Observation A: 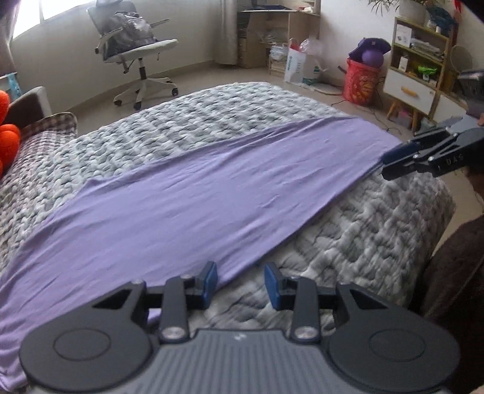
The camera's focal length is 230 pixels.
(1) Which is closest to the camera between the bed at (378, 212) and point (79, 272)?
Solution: Going with point (79, 272).
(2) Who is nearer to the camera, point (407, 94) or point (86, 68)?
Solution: Point (407, 94) is the nearer one.
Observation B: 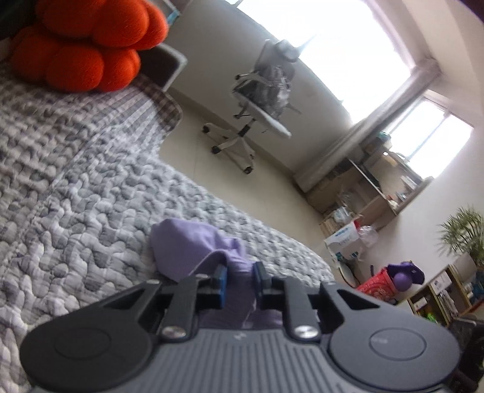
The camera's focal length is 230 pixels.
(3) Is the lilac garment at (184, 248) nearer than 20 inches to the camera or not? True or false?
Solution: True
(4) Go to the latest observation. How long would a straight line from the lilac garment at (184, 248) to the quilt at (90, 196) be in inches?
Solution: Around 5.1 inches, point to point.
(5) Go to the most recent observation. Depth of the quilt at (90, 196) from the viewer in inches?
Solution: 8.6 inches.
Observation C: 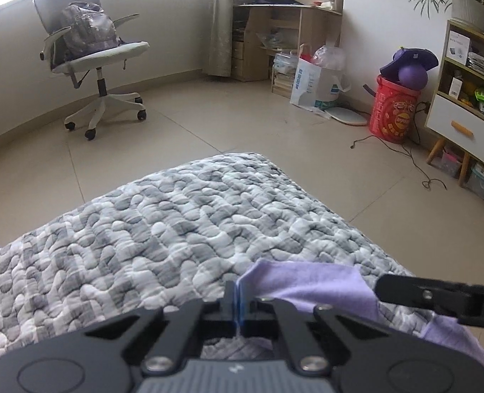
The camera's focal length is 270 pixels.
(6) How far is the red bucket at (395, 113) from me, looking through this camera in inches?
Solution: Estimated at 50.1 inches.
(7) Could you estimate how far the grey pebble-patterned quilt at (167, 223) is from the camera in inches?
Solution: The camera is 8.7 inches from the grey pebble-patterned quilt at (167, 223).
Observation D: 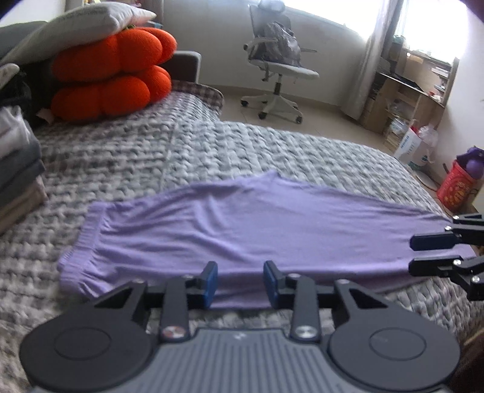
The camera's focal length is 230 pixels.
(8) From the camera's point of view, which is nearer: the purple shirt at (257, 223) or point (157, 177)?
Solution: the purple shirt at (257, 223)
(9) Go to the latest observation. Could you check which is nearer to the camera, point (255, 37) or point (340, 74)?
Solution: That would be point (255, 37).
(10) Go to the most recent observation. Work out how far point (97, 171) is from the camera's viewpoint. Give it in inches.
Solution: Estimated at 12.4 inches.
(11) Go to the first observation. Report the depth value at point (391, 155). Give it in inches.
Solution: I'd say 8.6 inches.
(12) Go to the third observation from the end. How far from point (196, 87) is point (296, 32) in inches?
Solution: Best guess: 46.7 inches.
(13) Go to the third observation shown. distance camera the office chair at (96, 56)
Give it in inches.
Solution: Close to 42.7 inches.
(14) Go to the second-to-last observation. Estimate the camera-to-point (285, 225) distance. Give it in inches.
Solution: I'd say 9.1 inches.
